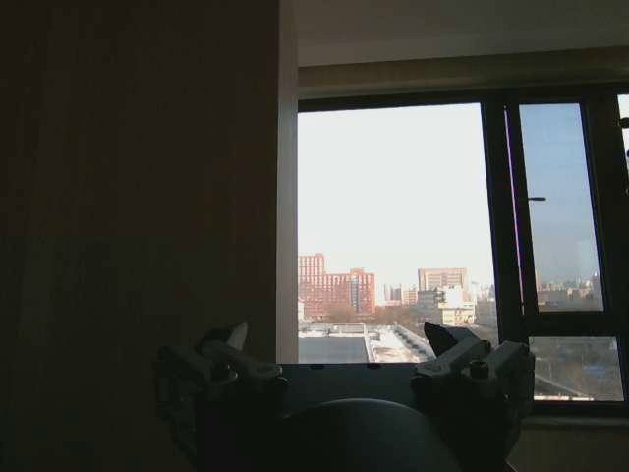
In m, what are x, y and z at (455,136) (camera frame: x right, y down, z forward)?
(0.854, -0.641, 2.356)

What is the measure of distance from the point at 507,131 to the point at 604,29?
2.322 ft

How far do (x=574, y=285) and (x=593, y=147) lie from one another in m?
0.816

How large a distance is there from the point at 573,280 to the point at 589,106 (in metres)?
1.040

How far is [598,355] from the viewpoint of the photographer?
2.091 metres

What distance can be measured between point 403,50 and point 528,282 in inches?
60.66

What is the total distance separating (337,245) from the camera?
7.175 ft

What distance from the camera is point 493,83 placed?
2.354 m

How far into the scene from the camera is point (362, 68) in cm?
243.2

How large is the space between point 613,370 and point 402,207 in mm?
1432

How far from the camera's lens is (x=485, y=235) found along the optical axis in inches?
87.85

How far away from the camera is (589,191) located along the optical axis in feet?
7.279

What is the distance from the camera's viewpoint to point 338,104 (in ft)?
8.127

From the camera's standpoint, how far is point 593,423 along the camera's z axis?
2007 millimetres

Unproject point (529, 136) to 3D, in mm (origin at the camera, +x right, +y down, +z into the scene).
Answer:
(1278, -628, 2299)

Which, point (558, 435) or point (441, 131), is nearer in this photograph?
point (558, 435)

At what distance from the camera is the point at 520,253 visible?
2.196 m

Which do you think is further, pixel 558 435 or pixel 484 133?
pixel 484 133

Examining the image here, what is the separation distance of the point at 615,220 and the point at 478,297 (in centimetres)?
88.2

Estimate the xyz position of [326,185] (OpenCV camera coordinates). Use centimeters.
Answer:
(6.9, -34.2, 237.9)
